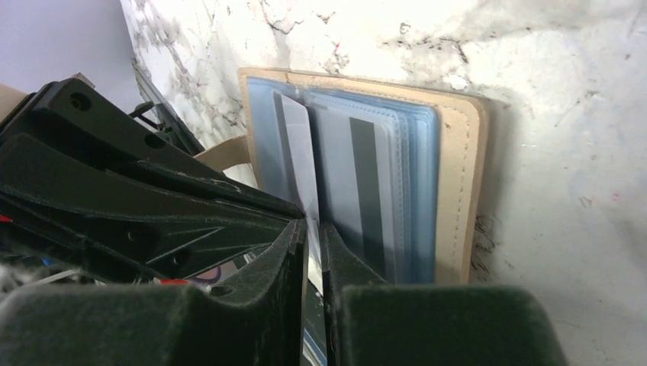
Prompt: Distance from camera: which is greater, the spot at pixel (x=615, y=238) or the spot at pixel (x=378, y=264)? Format: JSON
Response: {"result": "spot at pixel (x=378, y=264)"}

Prompt: Report the depth value at the spot at pixel (x=99, y=148). (Unit: inches) Format: JSON
Response: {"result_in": 5.6}

Prompt: Looking at this photo, what's the depth of the spot at pixel (x=313, y=211) in inches? Format: JSON
Response: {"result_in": 6.3}

